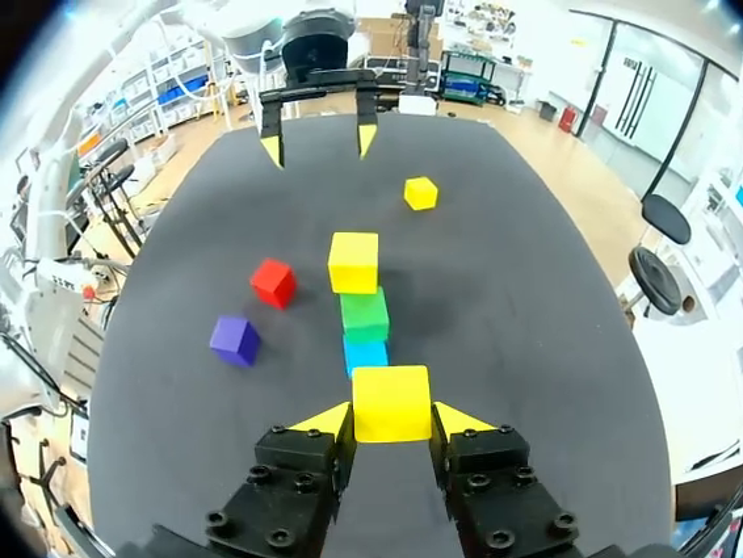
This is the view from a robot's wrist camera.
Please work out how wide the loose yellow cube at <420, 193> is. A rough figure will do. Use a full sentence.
The estimated width of the loose yellow cube at <420, 193> is 45mm.
